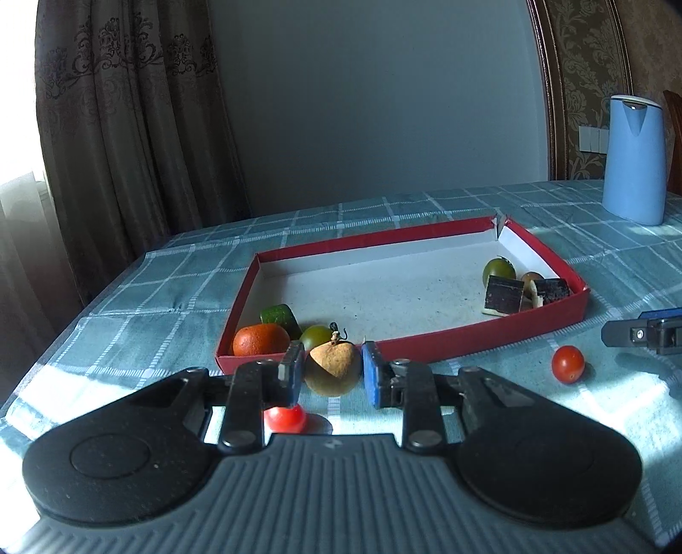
> At what distance from the camera does the red tray at column 469, row 337 appear? [meters]
around 0.215 meters
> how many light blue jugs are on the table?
just one
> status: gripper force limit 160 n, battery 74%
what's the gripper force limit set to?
160 n
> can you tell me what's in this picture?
a black gripper holds a roundish tan item over a table with a checked cloth, near a shallow red-edged box with fruit and other bits in it, with a light blue jug and a dark curtain further back.
> distance camera the red cherry tomato at column 284, row 419
[meters]
around 0.185 meters
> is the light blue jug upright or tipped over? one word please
upright
